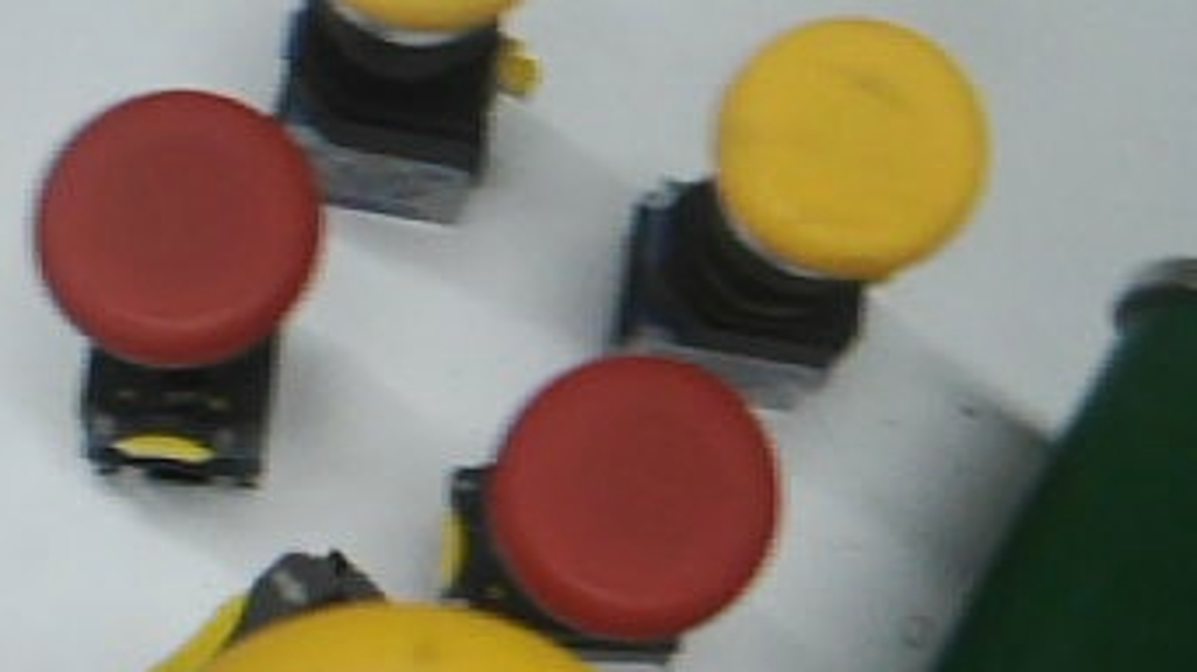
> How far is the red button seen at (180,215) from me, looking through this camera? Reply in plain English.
Along the camera's viewing axis, the red button seen at (180,215) is 22.4 cm out.
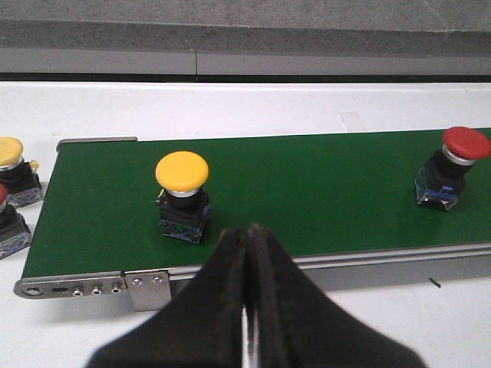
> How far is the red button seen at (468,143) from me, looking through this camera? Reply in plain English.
Along the camera's viewing axis, the red button seen at (468,143) is 31.9 cm out.
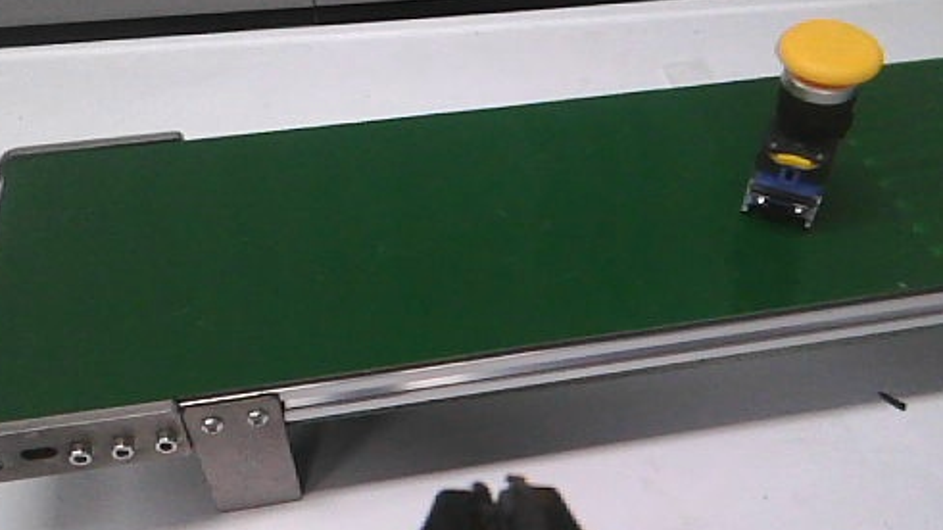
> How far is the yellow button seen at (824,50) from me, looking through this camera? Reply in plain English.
Along the camera's viewing axis, the yellow button seen at (824,50) is 34.7 cm out.
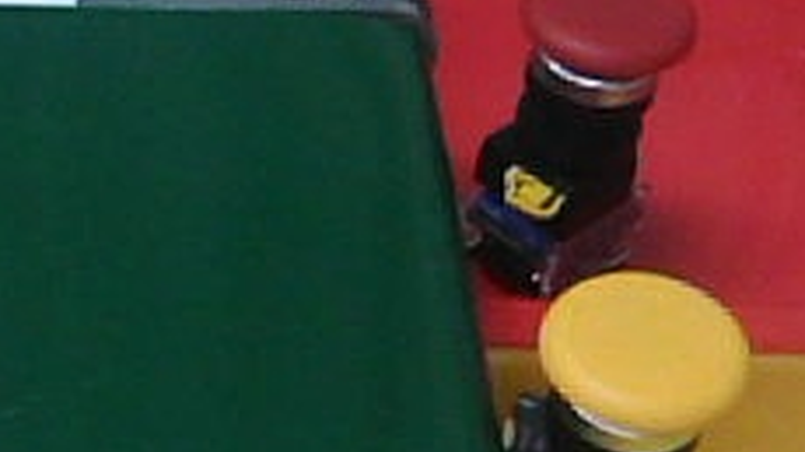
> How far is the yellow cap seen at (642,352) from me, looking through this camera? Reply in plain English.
Along the camera's viewing axis, the yellow cap seen at (642,352) is 31.1 cm out.
